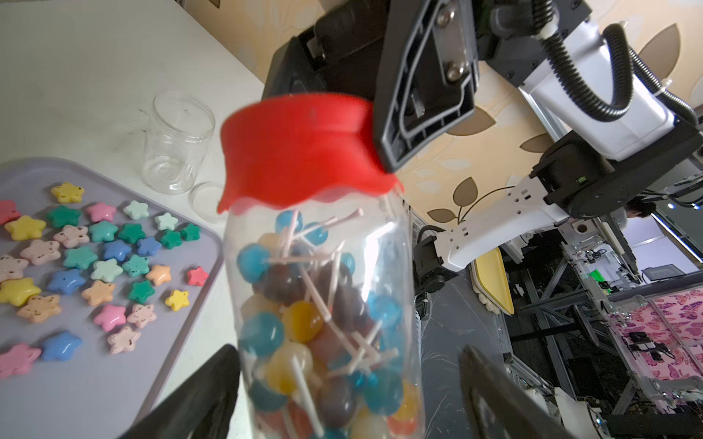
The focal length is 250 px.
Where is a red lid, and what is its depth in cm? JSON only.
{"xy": [300, 151], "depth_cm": 7.7}
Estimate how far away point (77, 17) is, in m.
0.380
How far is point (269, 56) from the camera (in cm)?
62.8
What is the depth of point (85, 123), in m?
0.319
